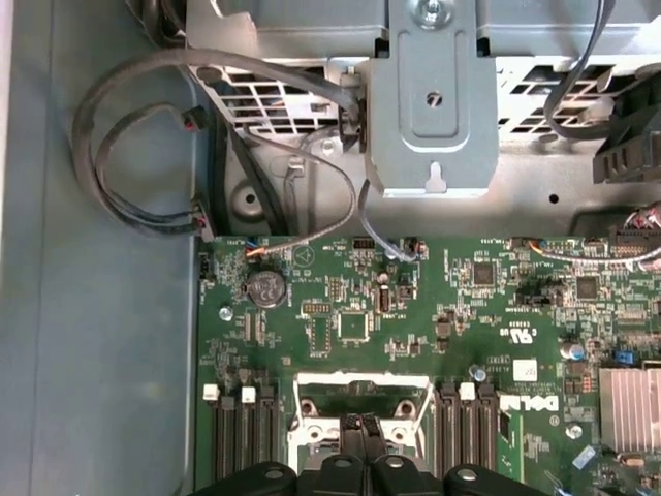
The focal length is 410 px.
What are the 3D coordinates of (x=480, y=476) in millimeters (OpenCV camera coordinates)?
(38, 57, 103)

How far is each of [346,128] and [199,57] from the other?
0.213ft

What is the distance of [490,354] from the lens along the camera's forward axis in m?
0.23

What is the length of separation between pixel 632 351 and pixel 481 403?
9.0 centimetres

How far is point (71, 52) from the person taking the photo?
129 mm

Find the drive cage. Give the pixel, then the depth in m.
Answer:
(430, 103), 0.155 m

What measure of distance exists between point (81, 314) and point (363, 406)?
0.15 metres

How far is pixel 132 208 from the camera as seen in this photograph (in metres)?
0.15

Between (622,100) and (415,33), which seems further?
(622,100)

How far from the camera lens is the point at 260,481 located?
0.10 m

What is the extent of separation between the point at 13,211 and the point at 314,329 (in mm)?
155

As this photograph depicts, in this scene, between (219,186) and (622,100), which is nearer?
(622,100)

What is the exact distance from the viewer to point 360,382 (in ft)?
0.75

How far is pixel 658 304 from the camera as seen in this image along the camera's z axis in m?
0.23

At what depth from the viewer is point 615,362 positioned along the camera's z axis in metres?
0.23

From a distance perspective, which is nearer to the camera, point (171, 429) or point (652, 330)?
point (171, 429)

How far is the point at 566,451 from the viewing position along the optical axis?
8.80 inches

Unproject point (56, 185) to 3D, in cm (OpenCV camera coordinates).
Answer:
(-8.3, -2.0, 12.2)
